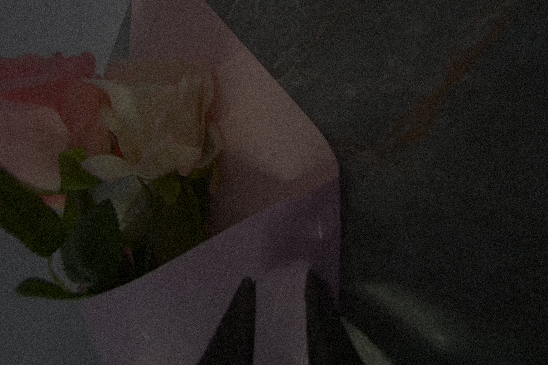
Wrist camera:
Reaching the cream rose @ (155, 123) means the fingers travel 5.0 centimeters to the left, 4.7 centimeters up and 3.8 centimeters forward.
